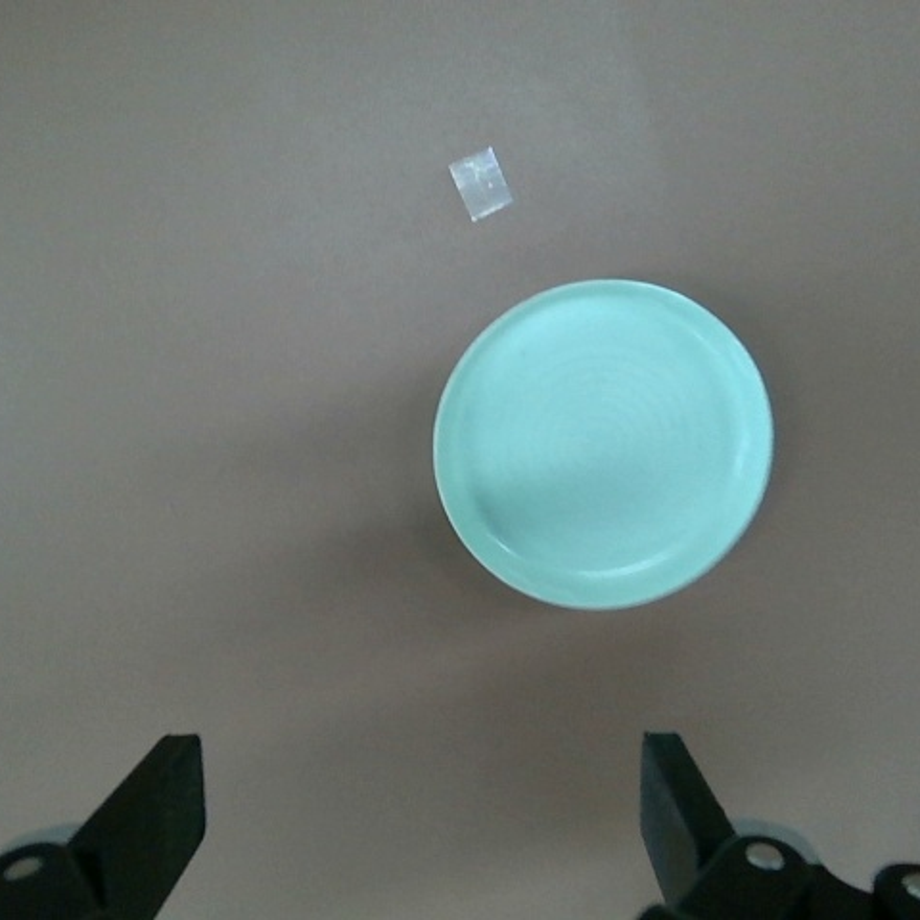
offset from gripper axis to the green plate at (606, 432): right 0.09 meters; up 0.06 meters
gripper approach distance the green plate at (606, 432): 0.26 meters
